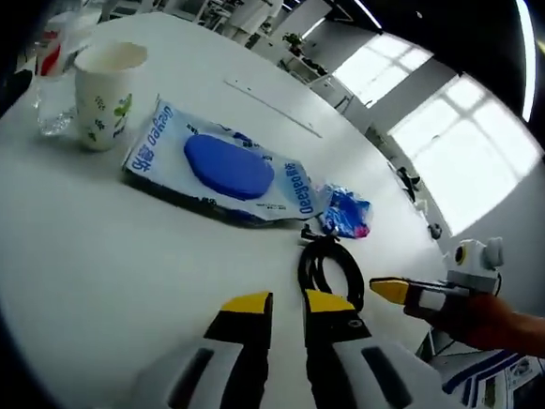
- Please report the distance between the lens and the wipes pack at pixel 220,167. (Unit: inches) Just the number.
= 7.5
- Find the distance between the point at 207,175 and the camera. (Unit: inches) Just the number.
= 6.9
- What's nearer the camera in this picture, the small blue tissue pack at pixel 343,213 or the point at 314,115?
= small blue tissue pack at pixel 343,213
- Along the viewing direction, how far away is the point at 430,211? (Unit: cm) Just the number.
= 178.0
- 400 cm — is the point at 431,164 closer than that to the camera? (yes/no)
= yes
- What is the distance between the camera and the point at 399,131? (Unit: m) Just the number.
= 2.323
